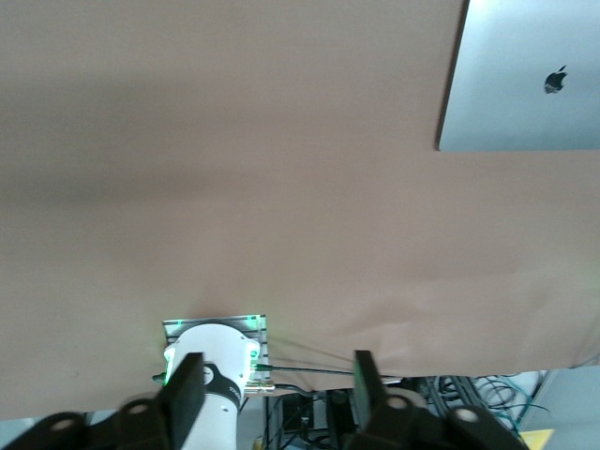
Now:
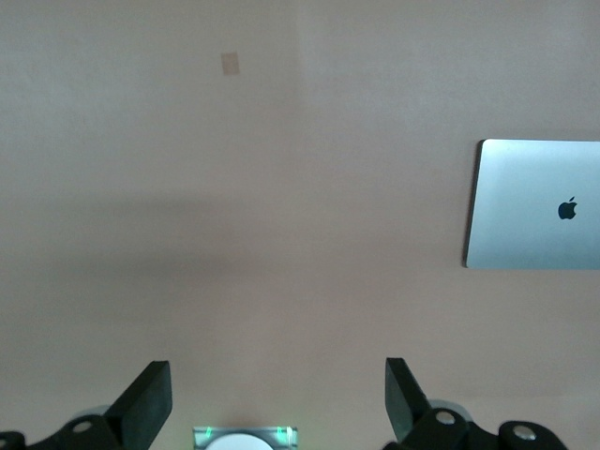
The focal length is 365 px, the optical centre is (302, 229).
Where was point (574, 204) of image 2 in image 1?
[563, 75]
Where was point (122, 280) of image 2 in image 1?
[54, 178]
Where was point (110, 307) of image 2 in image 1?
[47, 208]
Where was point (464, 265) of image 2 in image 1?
[436, 148]
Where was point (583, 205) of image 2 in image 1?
[574, 76]
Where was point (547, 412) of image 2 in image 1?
[500, 287]
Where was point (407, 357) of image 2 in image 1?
[372, 245]
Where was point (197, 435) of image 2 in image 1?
[167, 326]
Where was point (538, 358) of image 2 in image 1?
[500, 240]
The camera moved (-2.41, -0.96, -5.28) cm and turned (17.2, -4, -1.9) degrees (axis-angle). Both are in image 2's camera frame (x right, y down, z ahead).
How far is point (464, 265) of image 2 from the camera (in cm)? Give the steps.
Same point in image 1: (436, 148)
Lens distortion: small
Corrected for the turn = (436, 148) rotated by (-17.2, 4, 1.9) degrees = (464, 263)
Disparity in y = 263 − 265 = -2 px, too small to triangulate
Estimated depth ≈ 60.9 cm
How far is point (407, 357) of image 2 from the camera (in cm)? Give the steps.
Same point in image 1: (372, 245)
Lens distortion: small
Corrected for the turn = (372, 245) rotated by (-17.2, 4, 1.9) degrees = (402, 364)
Disparity in y = 364 − 357 = 7 px, too small to triangulate
Estimated depth ≈ 65.2 cm
